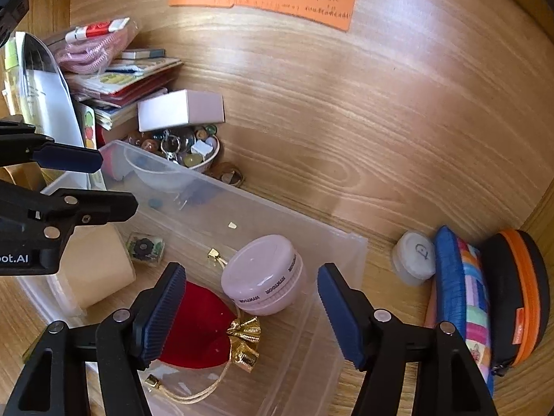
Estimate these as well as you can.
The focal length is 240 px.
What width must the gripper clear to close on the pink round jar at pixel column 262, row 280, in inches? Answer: 2.2 in
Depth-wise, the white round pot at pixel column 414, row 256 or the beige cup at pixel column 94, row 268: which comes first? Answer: The beige cup
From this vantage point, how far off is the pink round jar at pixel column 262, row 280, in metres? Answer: 0.154 m
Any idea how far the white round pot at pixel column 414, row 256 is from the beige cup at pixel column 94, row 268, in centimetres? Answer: 31.1 cm
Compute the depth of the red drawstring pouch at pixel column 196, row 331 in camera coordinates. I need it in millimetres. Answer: 148 mm
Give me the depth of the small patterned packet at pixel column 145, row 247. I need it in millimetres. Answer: 203 mm
